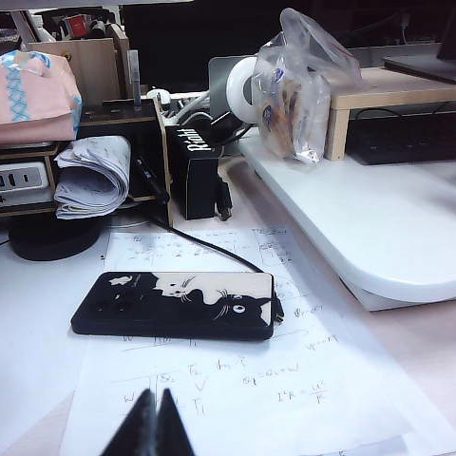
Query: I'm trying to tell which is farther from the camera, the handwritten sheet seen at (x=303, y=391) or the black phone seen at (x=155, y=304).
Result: black phone
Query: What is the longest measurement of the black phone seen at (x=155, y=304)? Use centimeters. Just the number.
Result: 16.8
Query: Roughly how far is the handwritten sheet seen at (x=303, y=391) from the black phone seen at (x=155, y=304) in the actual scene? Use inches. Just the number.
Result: 5.5
